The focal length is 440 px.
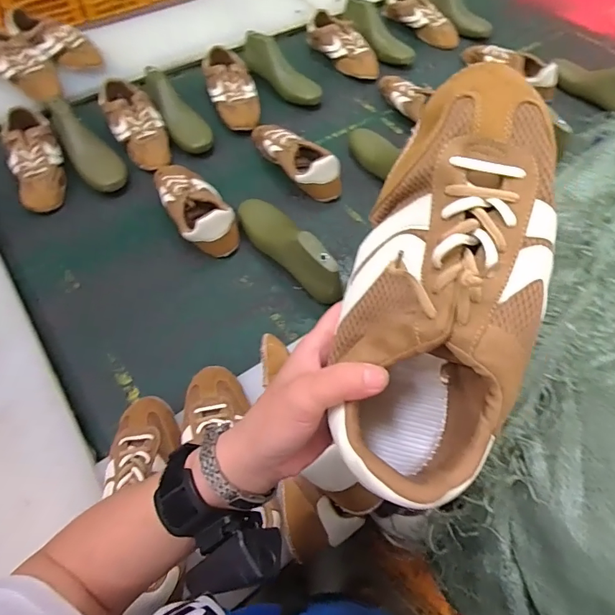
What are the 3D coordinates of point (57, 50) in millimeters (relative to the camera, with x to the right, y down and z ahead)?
(-600, -617, 1067)

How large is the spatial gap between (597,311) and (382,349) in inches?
8.58

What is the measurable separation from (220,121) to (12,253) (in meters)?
0.53

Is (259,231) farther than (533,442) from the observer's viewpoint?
Yes

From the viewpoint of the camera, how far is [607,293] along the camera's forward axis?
354 millimetres

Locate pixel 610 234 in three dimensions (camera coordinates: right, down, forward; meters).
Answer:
(0.256, -0.061, 0.375)

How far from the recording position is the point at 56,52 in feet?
3.39

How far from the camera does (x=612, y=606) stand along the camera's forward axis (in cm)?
29.5

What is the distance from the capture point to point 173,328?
2.601 feet

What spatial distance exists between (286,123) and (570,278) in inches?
36.79

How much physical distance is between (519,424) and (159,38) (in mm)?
1250

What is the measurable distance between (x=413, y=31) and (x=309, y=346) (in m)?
1.35

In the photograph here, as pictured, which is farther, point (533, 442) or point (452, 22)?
point (452, 22)

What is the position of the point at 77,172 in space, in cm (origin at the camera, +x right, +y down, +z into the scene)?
(-47.9, -28.1, 92.6)

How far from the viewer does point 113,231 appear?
89.2 cm

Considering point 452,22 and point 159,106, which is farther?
point 452,22

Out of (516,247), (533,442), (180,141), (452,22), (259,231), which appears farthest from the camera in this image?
(452,22)

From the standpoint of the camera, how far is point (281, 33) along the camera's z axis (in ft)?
4.18

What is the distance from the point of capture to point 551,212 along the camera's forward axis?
241 mm

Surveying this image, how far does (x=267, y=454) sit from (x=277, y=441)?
0.01 meters

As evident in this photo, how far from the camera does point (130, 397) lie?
0.68 m

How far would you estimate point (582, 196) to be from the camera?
0.39m

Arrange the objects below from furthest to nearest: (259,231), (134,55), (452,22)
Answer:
1. (452,22)
2. (134,55)
3. (259,231)
